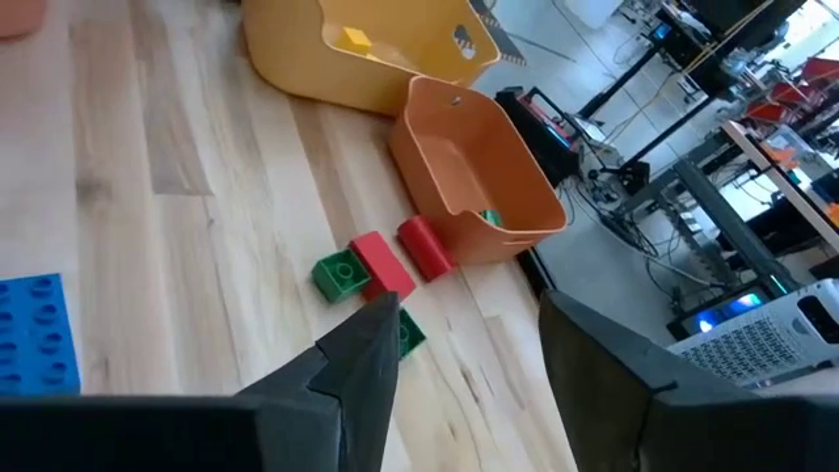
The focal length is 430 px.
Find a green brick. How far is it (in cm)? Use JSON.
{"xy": [338, 273], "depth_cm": 32.7}
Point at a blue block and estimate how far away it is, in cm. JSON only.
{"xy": [39, 369], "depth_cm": 20.3}
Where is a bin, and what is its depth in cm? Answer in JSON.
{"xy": [467, 164], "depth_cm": 54.8}
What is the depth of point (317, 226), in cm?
37.0
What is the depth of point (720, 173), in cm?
269.6
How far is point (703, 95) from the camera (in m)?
2.77
